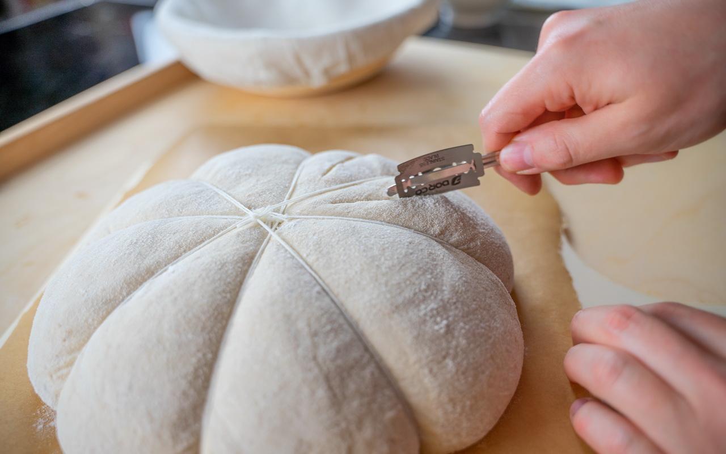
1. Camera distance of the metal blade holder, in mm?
roughly 335 millimeters
